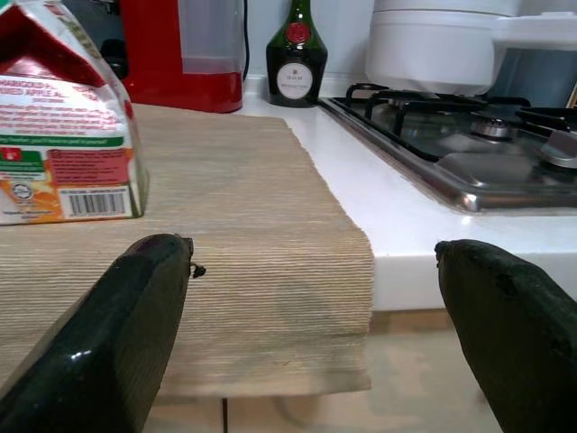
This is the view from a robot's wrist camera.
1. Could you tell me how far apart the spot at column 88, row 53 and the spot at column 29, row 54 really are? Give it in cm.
2.2 cm.
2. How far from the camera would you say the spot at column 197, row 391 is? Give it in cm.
18.4 cm.
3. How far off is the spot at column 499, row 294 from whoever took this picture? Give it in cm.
7.4 cm.
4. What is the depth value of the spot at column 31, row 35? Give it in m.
0.147 m.
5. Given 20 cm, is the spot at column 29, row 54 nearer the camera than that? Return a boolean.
True
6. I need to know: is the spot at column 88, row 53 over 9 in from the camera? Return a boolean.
False
